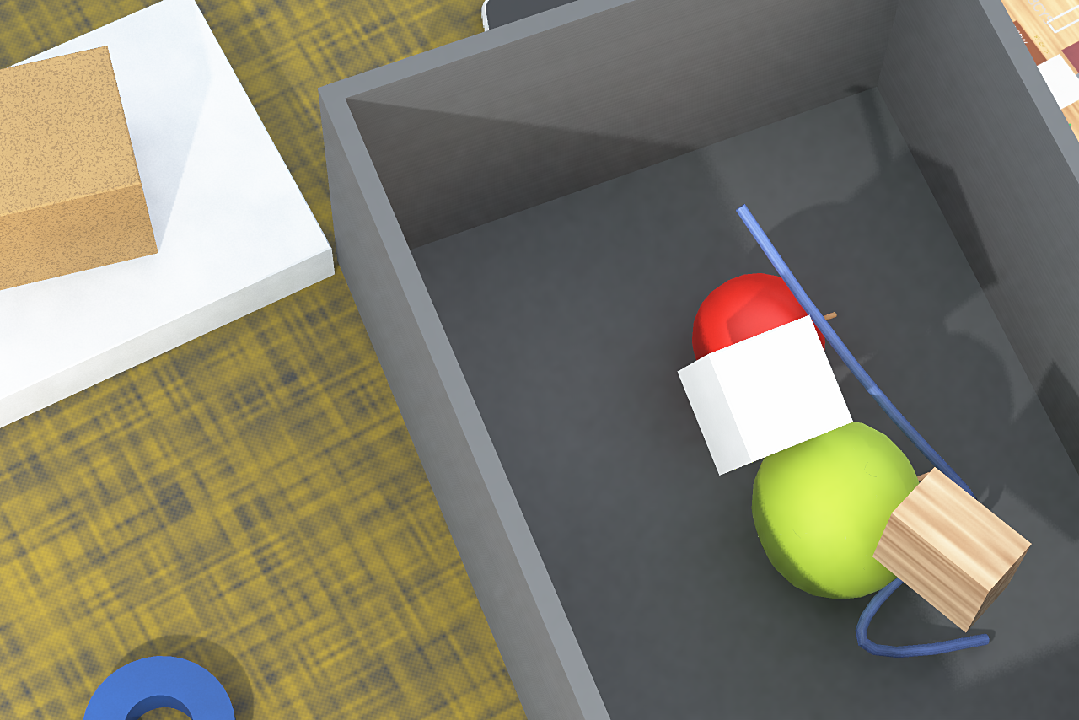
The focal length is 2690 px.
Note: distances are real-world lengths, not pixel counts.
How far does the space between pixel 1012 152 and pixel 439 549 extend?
325mm

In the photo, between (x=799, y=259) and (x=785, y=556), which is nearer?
(x=785, y=556)

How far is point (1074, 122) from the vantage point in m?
2.141

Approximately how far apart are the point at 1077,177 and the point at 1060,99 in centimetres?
100.7

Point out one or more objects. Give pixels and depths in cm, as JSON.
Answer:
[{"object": "block", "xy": [950, 549], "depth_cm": 114.8}]

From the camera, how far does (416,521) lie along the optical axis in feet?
4.194

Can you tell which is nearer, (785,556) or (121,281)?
(785,556)

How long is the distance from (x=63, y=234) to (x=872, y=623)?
0.420m

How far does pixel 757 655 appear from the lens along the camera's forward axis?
1.251 meters

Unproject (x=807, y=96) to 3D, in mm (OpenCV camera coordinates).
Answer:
(135, -133, 1356)

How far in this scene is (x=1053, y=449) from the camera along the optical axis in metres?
1.296

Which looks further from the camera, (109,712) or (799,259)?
(799,259)

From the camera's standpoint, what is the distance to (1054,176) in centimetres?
119.0

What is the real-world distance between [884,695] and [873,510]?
0.332ft

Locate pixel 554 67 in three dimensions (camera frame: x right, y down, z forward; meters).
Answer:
(0.007, -0.134, 1.226)

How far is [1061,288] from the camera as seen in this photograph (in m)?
1.228

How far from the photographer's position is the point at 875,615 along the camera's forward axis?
1260 mm

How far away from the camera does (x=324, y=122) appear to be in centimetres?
119.7
